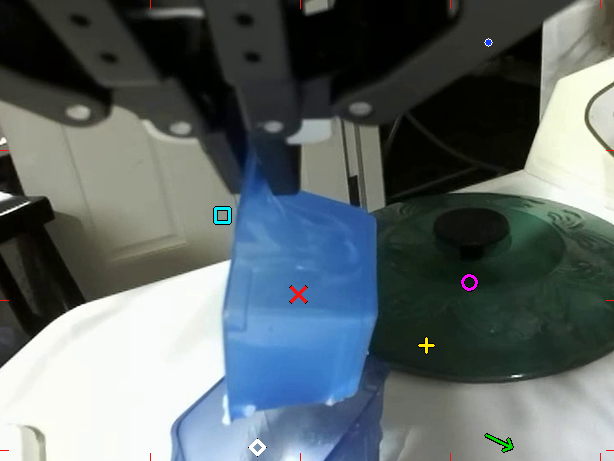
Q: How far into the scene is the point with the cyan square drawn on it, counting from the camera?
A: Close to 157.7 cm.
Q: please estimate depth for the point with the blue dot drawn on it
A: Roughly 9.7 cm from the viewpoint.
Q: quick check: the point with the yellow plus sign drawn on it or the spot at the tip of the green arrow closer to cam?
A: The spot at the tip of the green arrow, I think.
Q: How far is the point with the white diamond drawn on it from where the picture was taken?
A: Looks like 23.1 cm.
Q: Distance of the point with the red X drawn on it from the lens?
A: Close to 16.1 cm.
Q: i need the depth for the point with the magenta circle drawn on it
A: 38.6 cm, roughly.
